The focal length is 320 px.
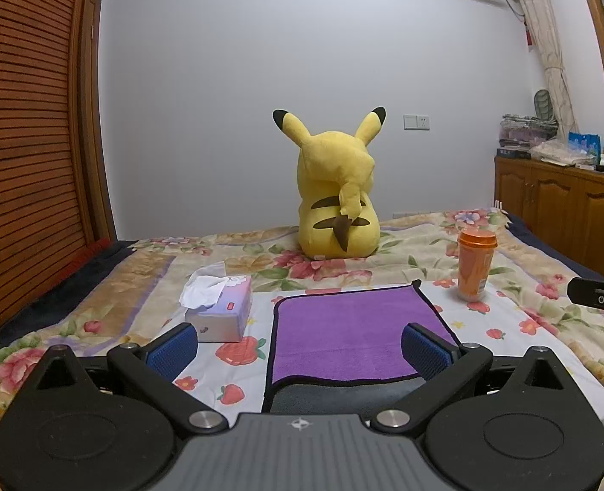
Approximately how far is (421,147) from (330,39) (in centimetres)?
87.4

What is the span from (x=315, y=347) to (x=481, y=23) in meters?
2.346

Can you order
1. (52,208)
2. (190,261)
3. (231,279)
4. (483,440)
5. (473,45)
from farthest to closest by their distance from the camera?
(473,45) → (190,261) → (52,208) → (231,279) → (483,440)

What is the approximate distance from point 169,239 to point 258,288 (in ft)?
1.741

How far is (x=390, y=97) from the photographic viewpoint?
1724mm

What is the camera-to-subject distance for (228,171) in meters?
1.824

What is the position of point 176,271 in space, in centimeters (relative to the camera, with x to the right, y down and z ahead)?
(-35.2, 7.1, 84.4)

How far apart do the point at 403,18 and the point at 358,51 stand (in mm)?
410

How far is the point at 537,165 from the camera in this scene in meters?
1.395

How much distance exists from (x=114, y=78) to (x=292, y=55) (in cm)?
115.1

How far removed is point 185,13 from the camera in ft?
4.865

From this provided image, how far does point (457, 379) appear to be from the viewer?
7.3 centimetres

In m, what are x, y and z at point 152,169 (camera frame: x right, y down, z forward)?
(-0.935, -0.474, 1.790)

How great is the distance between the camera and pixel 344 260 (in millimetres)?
865

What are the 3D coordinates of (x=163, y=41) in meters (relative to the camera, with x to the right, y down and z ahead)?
(-0.858, -1.268, 1.531)

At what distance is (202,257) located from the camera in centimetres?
96.4

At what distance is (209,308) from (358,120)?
5.249 feet

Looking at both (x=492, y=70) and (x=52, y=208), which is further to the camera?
(x=492, y=70)

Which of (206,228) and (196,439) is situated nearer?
(196,439)

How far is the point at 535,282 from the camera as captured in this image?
0.644 meters

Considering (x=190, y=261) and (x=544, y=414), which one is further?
(x=190, y=261)

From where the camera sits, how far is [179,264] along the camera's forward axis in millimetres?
897

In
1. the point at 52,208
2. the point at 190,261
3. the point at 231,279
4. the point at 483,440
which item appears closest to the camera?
the point at 483,440
